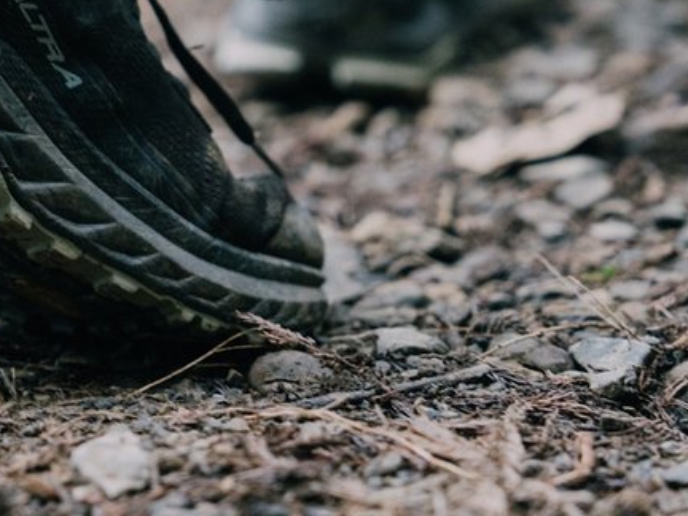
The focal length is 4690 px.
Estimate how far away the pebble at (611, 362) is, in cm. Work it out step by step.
Opposite edges: (569, 349), (652, 349)
True span ≈ 3.5 cm
Span in the image = 652 - 569 = 83 px
Distance from the camera = focal length · true span / span in the image = 4690 · 3.5 / 83 = 197.8 cm
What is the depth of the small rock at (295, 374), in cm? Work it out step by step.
Opposite edges: (248, 371), (332, 374)
True span ≈ 3.5 cm
Span in the image = √((332 - 248)² + (374 - 371)²) = 84 px
Distance from the camera = focal length · true span / span in the image = 4690 · 3.5 / 84 = 195.4 cm
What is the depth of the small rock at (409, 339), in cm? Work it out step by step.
Opposite edges: (375, 349), (443, 343)
True span ≈ 2.9 cm
Span in the image = √((443 - 375)² + (349 - 343)²) = 68 px
Distance from the camera = focal length · true span / span in the image = 4690 · 2.9 / 68 = 200.0 cm
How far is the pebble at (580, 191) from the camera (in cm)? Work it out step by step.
Opposite edges: (556, 197), (612, 179)
True span ≈ 2.8 cm
Span in the image = √((612 - 556)² + (197 - 179)²) = 59 px
Distance from the camera = focal length · true span / span in the image = 4690 · 2.8 / 59 = 222.6 cm
